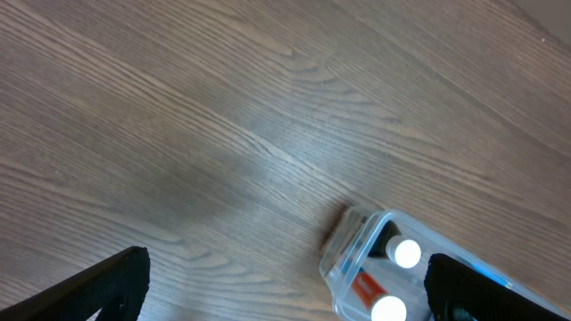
**Can you confirm the container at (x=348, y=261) lies to the right of the end effector? Write 1 for yes and 0 for no.**
1

**Measured only along the gripper's pointing direction, how far away from the fingertips is the container? Reply in plain English.**
Ignoring sideways offset, the container is ahead of the fingertips along the gripper's pointing direction by 17.8 cm.

